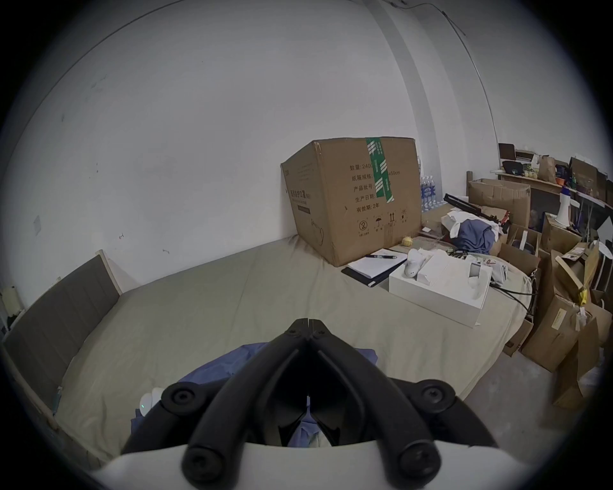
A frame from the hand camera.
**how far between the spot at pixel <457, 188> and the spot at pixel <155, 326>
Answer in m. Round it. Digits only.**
2.73

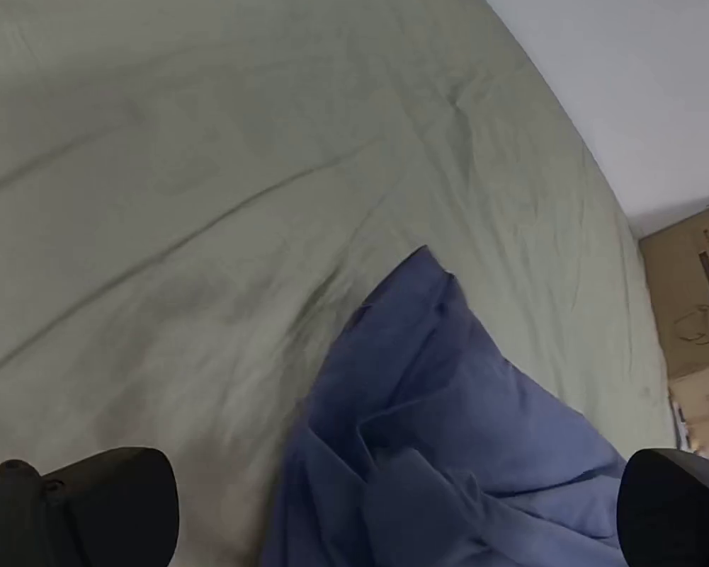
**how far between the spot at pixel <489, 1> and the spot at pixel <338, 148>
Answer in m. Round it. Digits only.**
0.98

